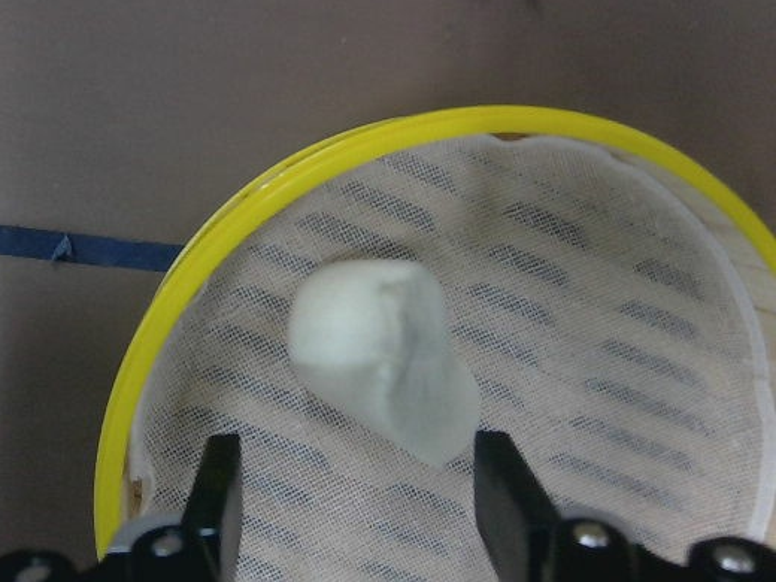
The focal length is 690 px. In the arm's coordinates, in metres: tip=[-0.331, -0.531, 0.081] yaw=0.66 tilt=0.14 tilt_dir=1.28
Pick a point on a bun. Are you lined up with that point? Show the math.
Bun: pixel (382, 358)
Going straight down, the gripper lands at: (322, 403)
Offset right in the image ≈ 0.017 m
Offset up in the image ≈ 0.014 m
Image right, in the arm's axes = (cos(yaw), sin(yaw)) = (cos(0.66), sin(0.66)) = (0.790, 0.613)
Image up, in the arm's axes = (-sin(yaw), cos(yaw)) = (-0.613, 0.790)
Move = offset right · image right + offset up · image up = 0.017 · (0.790, 0.613) + 0.014 · (-0.613, 0.790) = (0.005, 0.021) m
Target = tip + move = (-0.331, -0.531) + (0.005, 0.021) = (-0.326, -0.510) m
Length of the move = √(0.005² + 0.021²) = 0.022 m
Lined up (within 0.02 m)? 0.022 ≥ 0.02, so no
